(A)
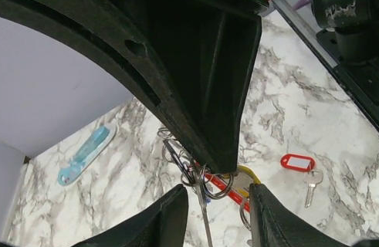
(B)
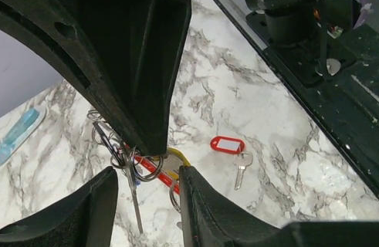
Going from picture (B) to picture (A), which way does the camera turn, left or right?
left
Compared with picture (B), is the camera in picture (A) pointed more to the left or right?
left
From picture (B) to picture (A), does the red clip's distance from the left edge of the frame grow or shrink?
grow
